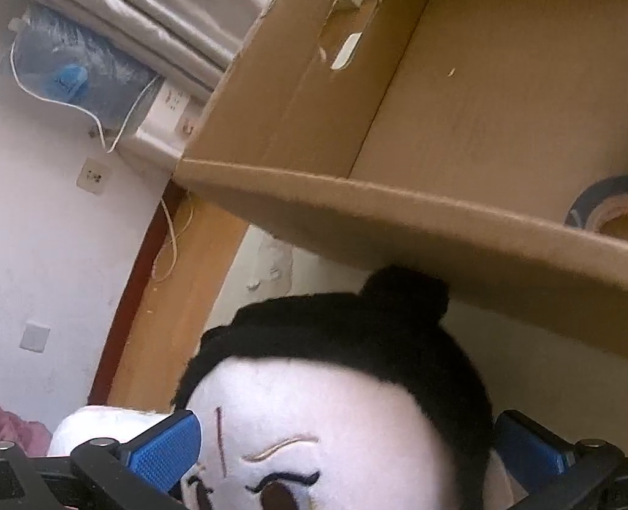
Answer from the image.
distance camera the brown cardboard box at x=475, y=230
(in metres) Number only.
0.112
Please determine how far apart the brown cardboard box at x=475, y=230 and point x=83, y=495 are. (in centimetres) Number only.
10.9
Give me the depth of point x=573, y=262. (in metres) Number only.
0.095
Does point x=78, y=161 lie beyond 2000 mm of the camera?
no
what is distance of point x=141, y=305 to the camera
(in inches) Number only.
54.6
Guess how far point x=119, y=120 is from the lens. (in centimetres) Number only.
101.8
